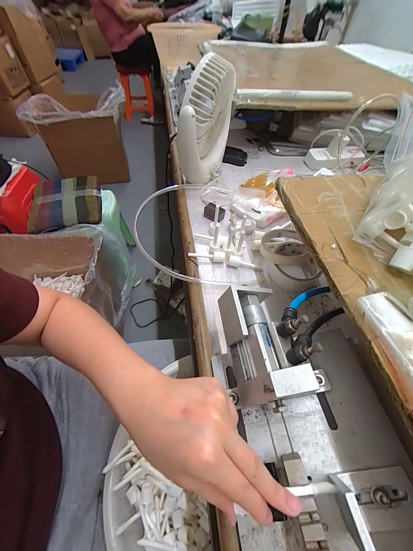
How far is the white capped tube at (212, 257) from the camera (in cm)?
38.7
